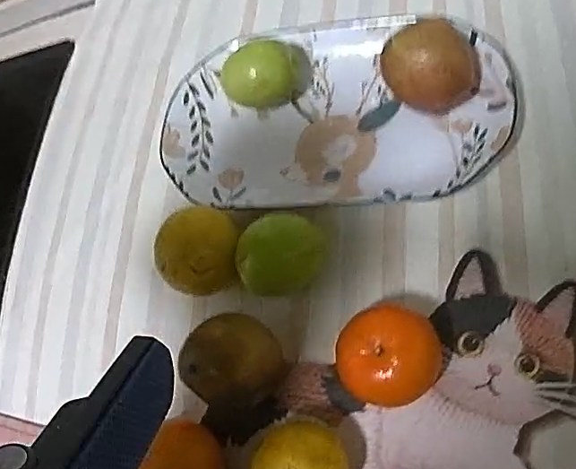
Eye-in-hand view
camera range to the surface at x=16, y=367: 458 mm.
viewer distance to the surface at x=370, y=413: 344 mm.
the surface at x=313, y=108 depth (from camera): 430 mm.
estimated 3D distance, the surface at x=16, y=367 to the surface at x=497, y=377: 407 mm.
depth to the surface at x=436, y=204: 376 mm.
the surface at x=191, y=351 depth (from camera): 336 mm.
the surface at x=313, y=108–the surface at x=370, y=413 distance: 234 mm.
the surface at x=497, y=377 distance to camera: 323 mm.
